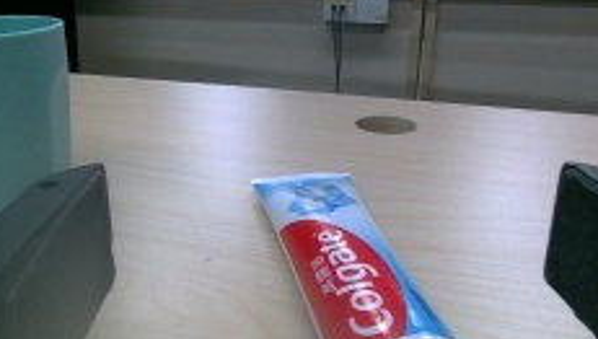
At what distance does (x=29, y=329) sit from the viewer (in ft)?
0.22

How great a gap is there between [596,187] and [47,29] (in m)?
0.24

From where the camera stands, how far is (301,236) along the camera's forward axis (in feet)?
0.76

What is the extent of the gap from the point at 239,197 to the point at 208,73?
4.325 ft

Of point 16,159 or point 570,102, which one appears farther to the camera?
point 570,102

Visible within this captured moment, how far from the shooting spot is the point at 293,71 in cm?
152.6

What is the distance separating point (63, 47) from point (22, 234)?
22.6 centimetres

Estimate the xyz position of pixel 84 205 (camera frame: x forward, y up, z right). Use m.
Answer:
(0.084, -0.005, -0.033)

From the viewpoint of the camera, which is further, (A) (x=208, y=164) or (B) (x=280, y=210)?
(A) (x=208, y=164)

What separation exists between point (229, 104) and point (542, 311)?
34.3cm

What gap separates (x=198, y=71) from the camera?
1.60 meters

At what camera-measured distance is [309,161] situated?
37.8 cm

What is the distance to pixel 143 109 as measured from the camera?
491 millimetres

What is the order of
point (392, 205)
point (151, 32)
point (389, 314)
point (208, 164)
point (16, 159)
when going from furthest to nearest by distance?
1. point (151, 32)
2. point (208, 164)
3. point (392, 205)
4. point (16, 159)
5. point (389, 314)

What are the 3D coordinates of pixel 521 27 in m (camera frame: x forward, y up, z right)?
(1.368, 0.345, 0.538)

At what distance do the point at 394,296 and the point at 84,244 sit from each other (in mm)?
112

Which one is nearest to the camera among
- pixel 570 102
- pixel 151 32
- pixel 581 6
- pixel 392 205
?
pixel 392 205

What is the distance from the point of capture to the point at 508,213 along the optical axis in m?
0.31

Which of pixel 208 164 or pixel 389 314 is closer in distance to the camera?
pixel 389 314

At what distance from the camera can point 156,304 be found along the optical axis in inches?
8.96

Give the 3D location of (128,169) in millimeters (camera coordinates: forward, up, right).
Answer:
(363, 0, -111)

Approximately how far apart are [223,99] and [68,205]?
448 millimetres

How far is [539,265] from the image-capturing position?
259 millimetres
